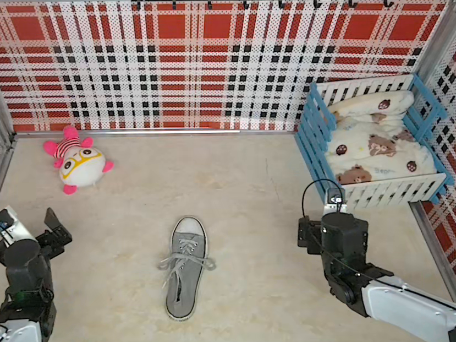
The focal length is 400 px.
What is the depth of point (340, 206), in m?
0.77
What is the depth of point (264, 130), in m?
1.27
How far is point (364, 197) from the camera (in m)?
1.03
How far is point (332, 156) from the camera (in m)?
1.07
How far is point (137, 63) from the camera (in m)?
1.11
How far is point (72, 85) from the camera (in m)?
1.18
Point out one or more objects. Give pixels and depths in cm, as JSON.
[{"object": "white printed cloth bundle", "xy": [369, 140], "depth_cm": 105.9}, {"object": "white pink plush toy", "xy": [78, 163], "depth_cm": 106.4}]
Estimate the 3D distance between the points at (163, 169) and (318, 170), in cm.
42.4
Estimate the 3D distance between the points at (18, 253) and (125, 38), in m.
0.63
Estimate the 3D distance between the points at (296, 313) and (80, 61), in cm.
84.0
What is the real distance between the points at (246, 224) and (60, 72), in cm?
67.1
